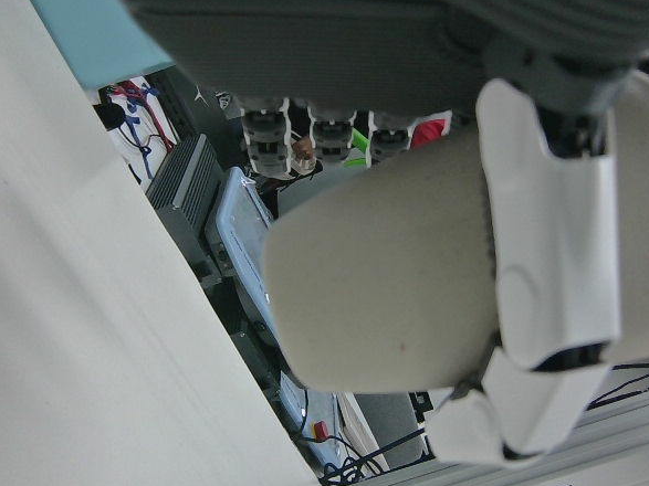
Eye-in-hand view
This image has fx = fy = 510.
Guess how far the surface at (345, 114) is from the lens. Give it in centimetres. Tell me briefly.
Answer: The distance from the camera to the surface at (345, 114) is 14.7 cm.
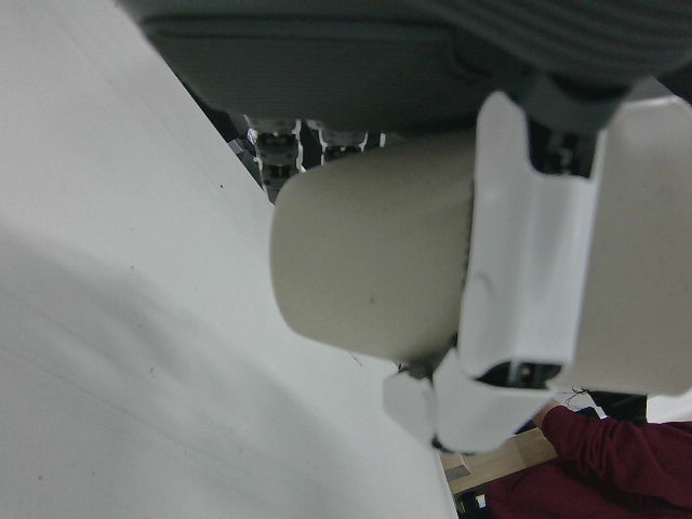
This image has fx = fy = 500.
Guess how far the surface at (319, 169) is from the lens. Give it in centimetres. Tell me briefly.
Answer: The distance from the camera to the surface at (319, 169) is 12.2 cm.
